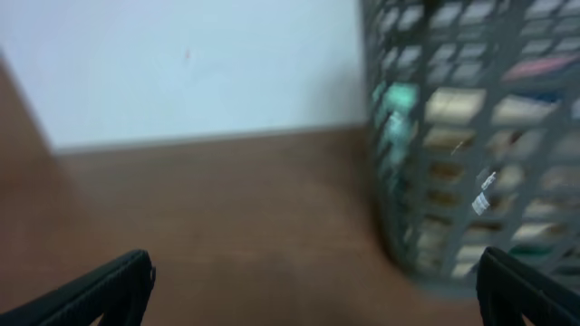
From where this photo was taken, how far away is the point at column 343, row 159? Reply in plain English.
Looking through the camera, the point at column 343, row 159 is about 19.7 in away.
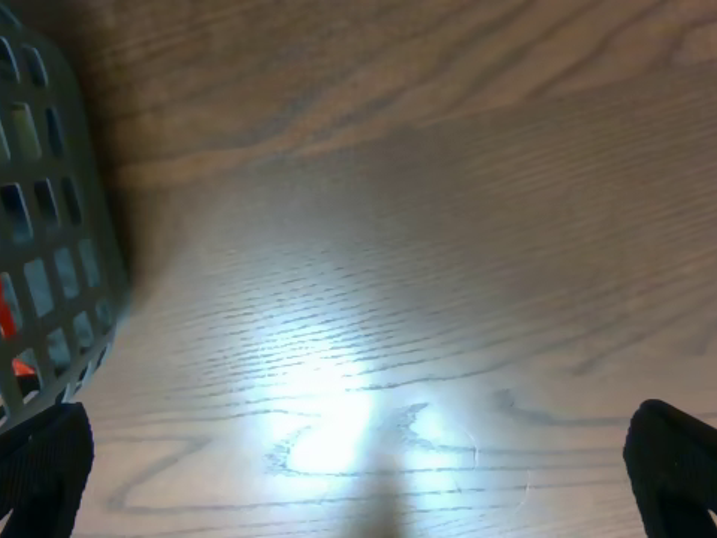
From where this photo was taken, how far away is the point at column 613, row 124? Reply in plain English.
Looking through the camera, the point at column 613, row 124 is about 10.7 in away.
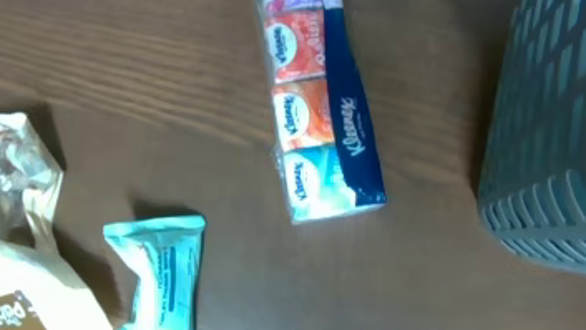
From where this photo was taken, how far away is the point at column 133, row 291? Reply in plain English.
Looking through the camera, the point at column 133, row 291 is about 17.5 in away.
